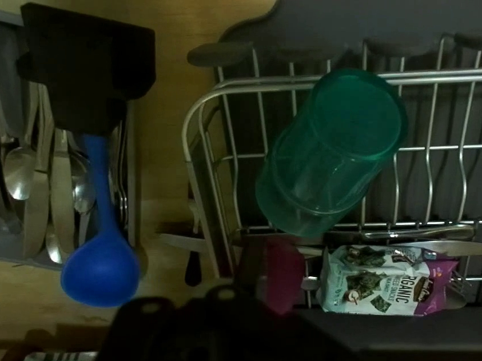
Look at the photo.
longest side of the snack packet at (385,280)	13.6 cm
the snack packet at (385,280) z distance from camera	43.7 cm
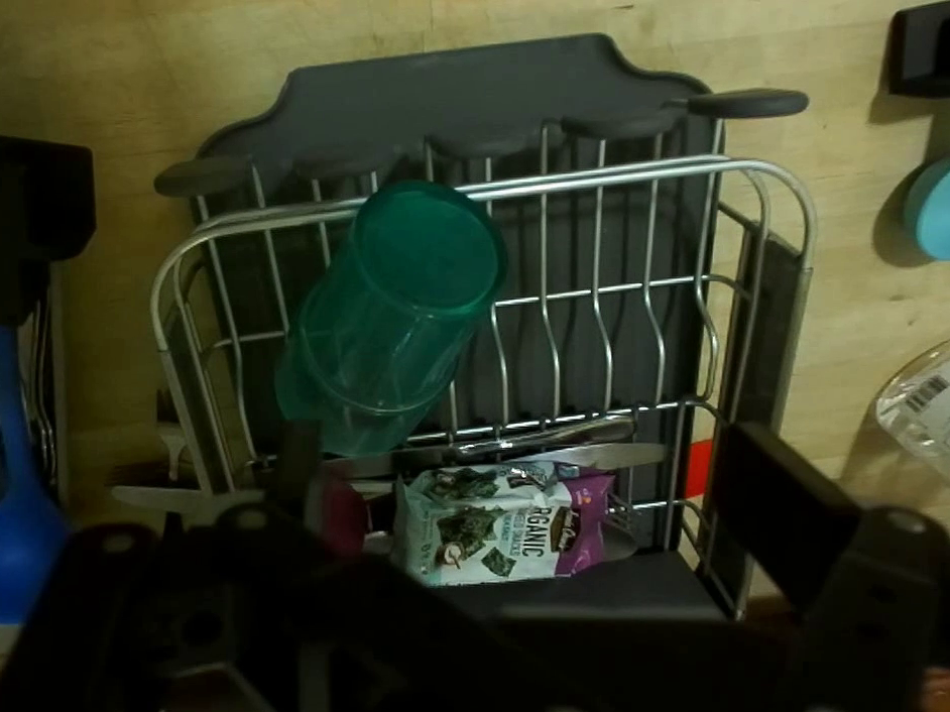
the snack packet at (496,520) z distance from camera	46.5 cm
